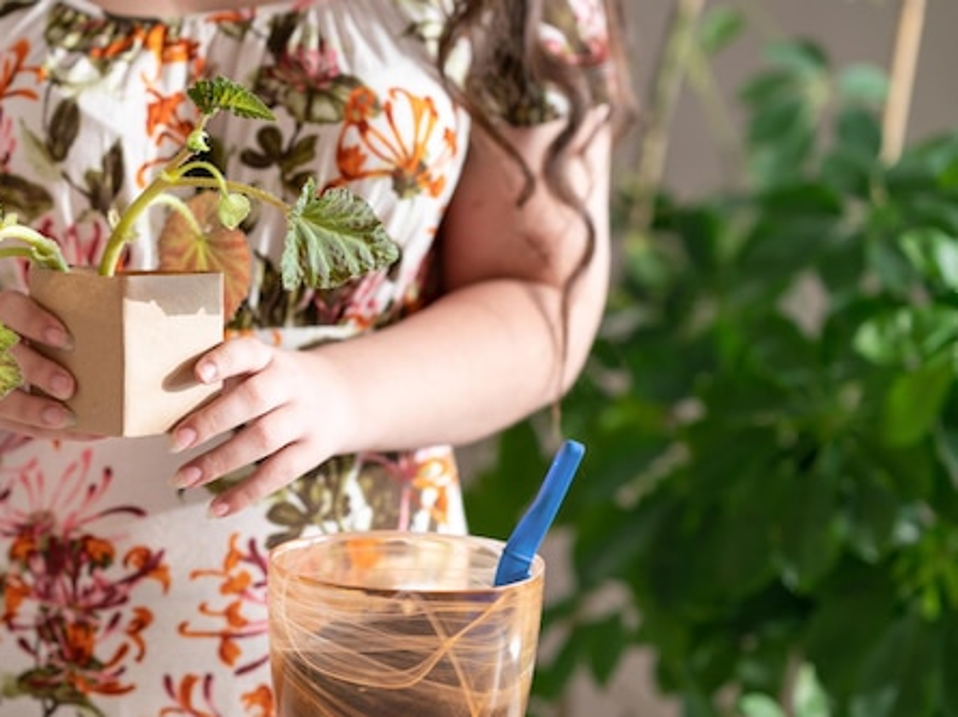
Measured from the camera, the kraft paper pot at x=134, y=343 is 5 feet away.
The blue plastic stick appears at a camera distance of 5 feet.
The camera sees the point at x=205, y=298 at a depth of 5 feet.
In the real scene, the point at x=545, y=143 and the point at x=745, y=431 are separated by 2 feet, point to point.
